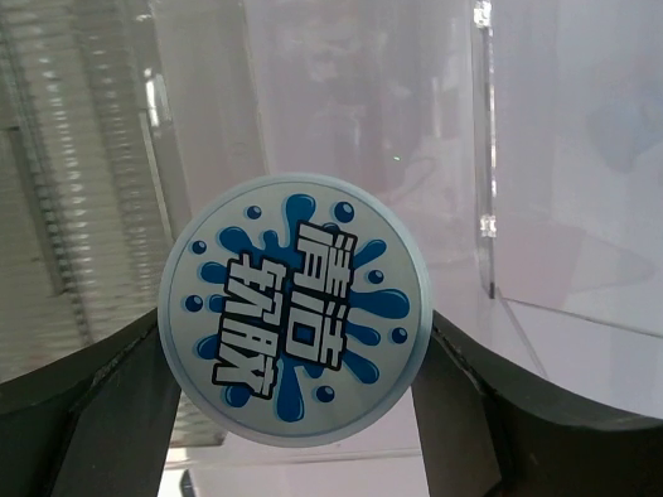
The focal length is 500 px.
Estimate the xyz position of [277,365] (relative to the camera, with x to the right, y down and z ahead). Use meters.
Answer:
(-0.012, 0.026, 0.111)

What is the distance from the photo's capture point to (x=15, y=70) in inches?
7.19

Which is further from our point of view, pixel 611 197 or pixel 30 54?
pixel 611 197

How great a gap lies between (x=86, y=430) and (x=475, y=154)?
0.38 metres

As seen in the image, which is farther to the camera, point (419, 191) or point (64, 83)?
point (419, 191)

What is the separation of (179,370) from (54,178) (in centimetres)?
12.7

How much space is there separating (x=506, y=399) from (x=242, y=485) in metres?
0.66

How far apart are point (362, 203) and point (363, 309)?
25mm

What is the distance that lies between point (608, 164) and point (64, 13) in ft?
1.36

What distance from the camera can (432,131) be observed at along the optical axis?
39.3 cm

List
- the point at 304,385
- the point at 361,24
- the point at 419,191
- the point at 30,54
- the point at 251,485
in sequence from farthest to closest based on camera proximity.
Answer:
the point at 251,485 → the point at 419,191 → the point at 361,24 → the point at 30,54 → the point at 304,385

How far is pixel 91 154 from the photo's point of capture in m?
0.19

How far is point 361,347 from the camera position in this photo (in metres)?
0.11

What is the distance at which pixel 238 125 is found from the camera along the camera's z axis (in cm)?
37.1

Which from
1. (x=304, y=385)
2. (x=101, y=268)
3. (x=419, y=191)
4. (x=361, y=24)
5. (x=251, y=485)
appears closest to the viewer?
(x=304, y=385)

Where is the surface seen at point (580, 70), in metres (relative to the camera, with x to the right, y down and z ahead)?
(0.200, -0.143, 0.401)

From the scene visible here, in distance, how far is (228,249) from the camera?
114 mm

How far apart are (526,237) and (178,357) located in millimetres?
399

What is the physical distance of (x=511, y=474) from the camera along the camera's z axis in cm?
6.8

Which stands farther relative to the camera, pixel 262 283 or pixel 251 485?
pixel 251 485

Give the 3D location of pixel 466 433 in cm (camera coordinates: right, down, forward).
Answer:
(2.4, 3.3, 8.7)

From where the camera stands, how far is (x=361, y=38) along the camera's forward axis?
0.36 metres

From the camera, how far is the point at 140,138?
0.19 meters
